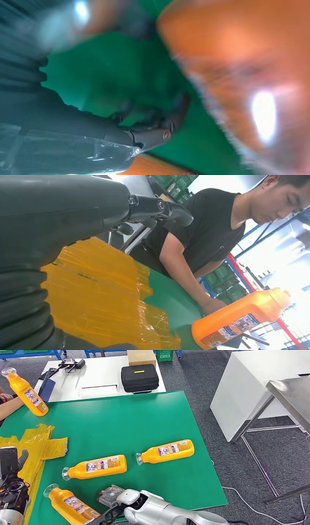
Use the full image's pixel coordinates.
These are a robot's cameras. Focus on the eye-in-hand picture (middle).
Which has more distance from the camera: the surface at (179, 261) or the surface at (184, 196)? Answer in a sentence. Between the surface at (179, 261) and the surface at (184, 196), the one that lies farther from the camera is the surface at (184, 196).
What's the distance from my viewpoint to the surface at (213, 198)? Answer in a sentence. The photo places the surface at (213, 198) at a depth of 579 mm.
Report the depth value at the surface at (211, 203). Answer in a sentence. The range from the camera to the surface at (211, 203) is 579 mm.
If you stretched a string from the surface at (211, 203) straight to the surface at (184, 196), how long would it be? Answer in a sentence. The segment joining the surface at (211, 203) and the surface at (184, 196) has a length of 2033 mm.
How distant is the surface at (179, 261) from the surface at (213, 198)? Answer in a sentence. The actual distance between the surface at (213, 198) and the surface at (179, 261) is close to 265 mm.
